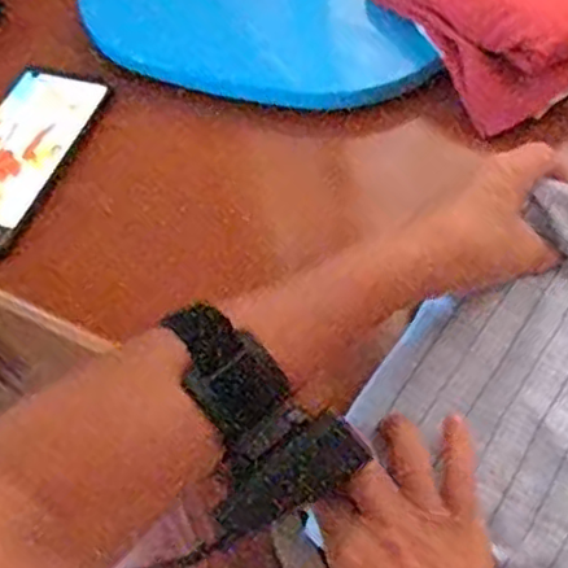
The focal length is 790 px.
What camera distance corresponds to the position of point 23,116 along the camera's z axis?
581mm

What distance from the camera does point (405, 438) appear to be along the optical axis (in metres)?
0.38

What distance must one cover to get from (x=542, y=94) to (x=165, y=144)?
263 millimetres

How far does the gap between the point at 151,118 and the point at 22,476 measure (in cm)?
33.0

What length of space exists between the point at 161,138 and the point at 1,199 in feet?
0.37

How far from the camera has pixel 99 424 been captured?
1.058ft

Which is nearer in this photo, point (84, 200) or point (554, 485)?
point (554, 485)

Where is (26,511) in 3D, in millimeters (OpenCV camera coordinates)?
(-94, 85, 304)

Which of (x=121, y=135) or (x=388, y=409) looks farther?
(x=121, y=135)

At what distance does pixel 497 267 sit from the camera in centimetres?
41.7

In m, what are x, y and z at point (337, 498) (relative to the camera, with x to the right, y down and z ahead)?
(0.026, 0.101, 0.366)

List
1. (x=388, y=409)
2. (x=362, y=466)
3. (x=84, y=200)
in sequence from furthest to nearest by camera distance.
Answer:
(x=84, y=200)
(x=388, y=409)
(x=362, y=466)

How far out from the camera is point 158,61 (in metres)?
0.63

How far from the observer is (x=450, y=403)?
404 millimetres

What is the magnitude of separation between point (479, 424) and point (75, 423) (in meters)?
0.20

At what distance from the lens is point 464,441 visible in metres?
0.37

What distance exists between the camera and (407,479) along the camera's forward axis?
36.7 cm

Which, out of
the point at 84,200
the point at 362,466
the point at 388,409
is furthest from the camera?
the point at 84,200

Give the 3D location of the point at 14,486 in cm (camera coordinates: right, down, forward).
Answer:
(-9.8, 7.6, 30.4)

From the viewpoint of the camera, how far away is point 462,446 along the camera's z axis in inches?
14.59

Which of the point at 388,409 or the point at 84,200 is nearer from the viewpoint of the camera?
the point at 388,409

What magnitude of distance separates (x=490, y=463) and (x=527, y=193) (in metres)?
0.15
